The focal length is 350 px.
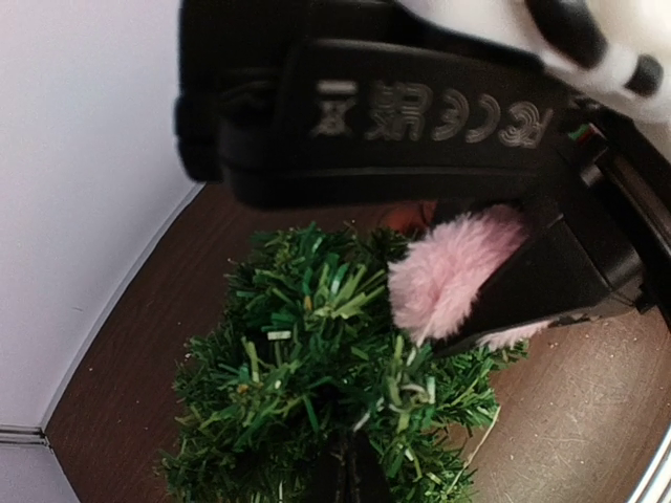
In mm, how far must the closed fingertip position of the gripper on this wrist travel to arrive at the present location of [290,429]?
19

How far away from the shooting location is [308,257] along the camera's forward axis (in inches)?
5.38

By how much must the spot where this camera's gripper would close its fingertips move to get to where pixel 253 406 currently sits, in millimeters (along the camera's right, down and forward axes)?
(-29, -10, 5)

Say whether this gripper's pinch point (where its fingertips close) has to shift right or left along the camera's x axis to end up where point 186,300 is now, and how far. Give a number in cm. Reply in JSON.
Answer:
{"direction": "left", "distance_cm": 21.7}

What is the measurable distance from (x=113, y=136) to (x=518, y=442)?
600mm

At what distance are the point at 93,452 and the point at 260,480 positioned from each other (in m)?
0.52

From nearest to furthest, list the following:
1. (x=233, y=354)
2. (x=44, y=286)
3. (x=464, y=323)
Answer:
1. (x=464, y=323)
2. (x=233, y=354)
3. (x=44, y=286)

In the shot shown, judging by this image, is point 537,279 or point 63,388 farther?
point 63,388

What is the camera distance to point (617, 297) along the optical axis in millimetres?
63

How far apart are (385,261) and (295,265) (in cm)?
3.4

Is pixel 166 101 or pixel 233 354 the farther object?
pixel 166 101

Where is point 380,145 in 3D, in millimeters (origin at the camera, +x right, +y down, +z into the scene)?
(4, -12, 35)

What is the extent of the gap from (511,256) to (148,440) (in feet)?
1.63

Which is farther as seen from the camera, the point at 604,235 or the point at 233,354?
the point at 233,354

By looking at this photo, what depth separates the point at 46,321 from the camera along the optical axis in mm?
412

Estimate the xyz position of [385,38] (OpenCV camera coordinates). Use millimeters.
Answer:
(4, -20, 27)

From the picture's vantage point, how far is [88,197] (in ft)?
1.29

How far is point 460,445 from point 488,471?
4.1cm

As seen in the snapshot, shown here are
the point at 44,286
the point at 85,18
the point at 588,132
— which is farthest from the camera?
the point at 44,286

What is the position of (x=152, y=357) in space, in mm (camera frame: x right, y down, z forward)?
(-267, 132, 429)

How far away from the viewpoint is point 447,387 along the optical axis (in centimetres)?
16.7

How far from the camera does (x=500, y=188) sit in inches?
1.78

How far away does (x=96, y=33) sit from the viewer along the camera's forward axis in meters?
0.28

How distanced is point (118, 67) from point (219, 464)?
0.46 meters

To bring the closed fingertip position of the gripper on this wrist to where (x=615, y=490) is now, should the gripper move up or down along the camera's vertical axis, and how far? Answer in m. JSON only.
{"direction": "down", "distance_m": 0.189}

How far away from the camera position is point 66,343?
458 millimetres

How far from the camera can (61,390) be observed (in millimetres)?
458
